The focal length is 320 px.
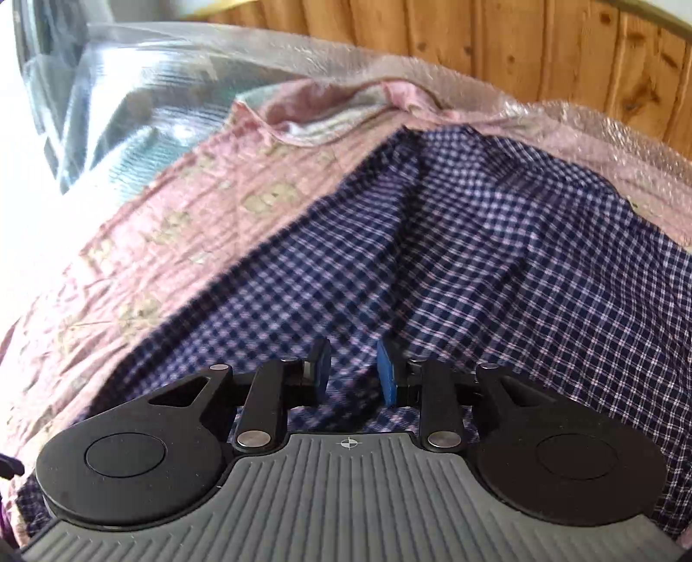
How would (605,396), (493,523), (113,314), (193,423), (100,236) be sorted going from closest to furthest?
(493,523) → (193,423) → (605,396) → (113,314) → (100,236)

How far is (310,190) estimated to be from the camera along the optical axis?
1.113 ft

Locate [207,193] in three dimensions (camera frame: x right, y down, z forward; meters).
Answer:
(-0.187, -0.115, 0.372)

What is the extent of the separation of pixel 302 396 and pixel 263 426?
2.2 cm

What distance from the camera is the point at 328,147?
385mm

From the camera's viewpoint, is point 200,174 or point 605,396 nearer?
point 605,396

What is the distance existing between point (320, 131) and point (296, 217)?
16.2 cm

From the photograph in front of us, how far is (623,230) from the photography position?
222 millimetres

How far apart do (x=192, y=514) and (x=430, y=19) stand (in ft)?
1.508

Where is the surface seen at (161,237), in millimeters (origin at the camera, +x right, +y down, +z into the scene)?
(-227, -53, 329)

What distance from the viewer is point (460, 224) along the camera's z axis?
0.879 feet

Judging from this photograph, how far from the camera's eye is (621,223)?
0.226 metres

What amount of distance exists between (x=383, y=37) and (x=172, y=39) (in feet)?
1.366

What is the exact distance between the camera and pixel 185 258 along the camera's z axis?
0.301 m

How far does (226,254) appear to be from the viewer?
0.293 metres

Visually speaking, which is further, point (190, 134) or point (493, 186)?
point (190, 134)

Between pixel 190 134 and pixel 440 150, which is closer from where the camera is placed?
pixel 440 150

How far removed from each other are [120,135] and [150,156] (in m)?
0.134

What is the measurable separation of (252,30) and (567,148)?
0.513 meters

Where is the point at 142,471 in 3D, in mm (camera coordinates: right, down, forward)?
(-40, 36, 44)

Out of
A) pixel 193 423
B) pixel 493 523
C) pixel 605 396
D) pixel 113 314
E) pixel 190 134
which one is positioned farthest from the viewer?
pixel 190 134

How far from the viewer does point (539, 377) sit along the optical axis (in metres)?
0.178

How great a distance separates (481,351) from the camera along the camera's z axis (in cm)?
19.5
